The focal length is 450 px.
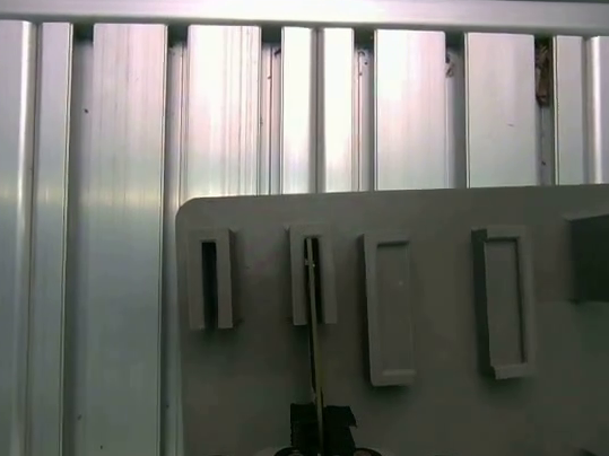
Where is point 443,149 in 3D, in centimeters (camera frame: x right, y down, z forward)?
(5.9, -3.3, 19.5)

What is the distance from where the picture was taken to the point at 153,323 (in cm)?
18.0

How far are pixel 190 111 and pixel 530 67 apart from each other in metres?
0.15

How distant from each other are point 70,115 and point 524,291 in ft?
0.65

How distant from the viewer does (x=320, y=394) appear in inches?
6.05

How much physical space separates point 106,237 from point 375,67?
13.4cm

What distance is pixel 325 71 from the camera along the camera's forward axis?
195 millimetres

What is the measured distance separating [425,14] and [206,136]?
4.27 inches

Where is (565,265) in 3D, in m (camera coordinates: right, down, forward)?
(0.107, 0.016, 0.185)

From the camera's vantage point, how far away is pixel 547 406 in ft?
0.59

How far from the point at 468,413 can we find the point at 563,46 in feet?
0.54

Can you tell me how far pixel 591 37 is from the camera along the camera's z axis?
20.4cm

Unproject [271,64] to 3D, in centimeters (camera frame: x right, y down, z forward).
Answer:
(-1.4, -7.1, 19.7)

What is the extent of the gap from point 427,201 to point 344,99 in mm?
56

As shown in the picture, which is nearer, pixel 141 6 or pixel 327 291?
pixel 327 291

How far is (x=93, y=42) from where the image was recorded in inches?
7.56

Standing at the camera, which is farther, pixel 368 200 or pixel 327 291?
pixel 368 200

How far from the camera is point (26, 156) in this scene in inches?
7.23

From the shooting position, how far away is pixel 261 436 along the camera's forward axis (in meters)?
0.17

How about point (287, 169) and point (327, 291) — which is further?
point (287, 169)

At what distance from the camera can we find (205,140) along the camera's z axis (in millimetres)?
189
